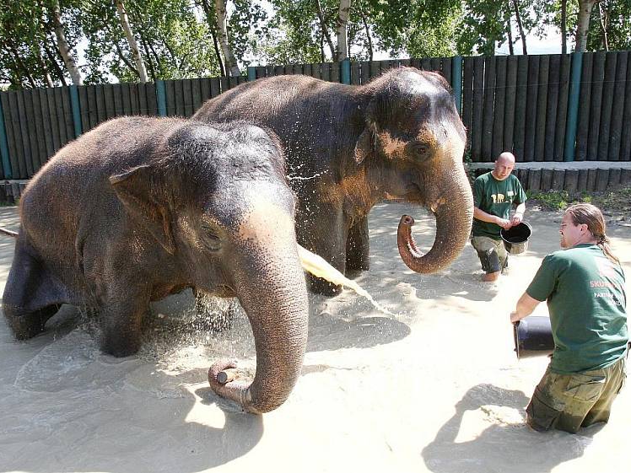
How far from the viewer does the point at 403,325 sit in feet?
14.6

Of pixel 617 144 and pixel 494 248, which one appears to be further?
pixel 617 144

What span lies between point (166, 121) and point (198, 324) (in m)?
1.64

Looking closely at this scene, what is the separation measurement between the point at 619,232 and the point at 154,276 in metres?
6.24

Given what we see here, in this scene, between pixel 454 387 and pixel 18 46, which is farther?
pixel 18 46

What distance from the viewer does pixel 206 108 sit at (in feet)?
16.5

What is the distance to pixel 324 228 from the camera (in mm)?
4601

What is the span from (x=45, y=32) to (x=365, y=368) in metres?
19.1

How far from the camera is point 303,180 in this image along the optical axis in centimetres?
447

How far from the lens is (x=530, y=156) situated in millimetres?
10767

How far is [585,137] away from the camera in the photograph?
10.5m

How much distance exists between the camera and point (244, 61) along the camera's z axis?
19285mm

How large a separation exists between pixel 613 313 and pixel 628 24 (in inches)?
718

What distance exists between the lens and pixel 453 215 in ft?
13.8

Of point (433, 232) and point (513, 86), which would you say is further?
point (513, 86)

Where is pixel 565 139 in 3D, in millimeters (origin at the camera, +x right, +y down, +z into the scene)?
(4833, -1875, 10649)

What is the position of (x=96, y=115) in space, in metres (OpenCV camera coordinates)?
(-5.03, -2.77, 12.68)

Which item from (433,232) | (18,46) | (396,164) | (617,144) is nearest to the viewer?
(396,164)

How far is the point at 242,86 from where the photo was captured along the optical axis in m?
5.05

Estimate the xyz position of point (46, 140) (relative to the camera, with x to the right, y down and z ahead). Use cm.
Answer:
(-626, -224, 1286)

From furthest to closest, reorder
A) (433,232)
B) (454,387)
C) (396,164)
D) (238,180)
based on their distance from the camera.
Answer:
(433,232)
(396,164)
(454,387)
(238,180)

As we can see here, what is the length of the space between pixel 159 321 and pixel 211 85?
329 inches

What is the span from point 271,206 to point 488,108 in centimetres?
920
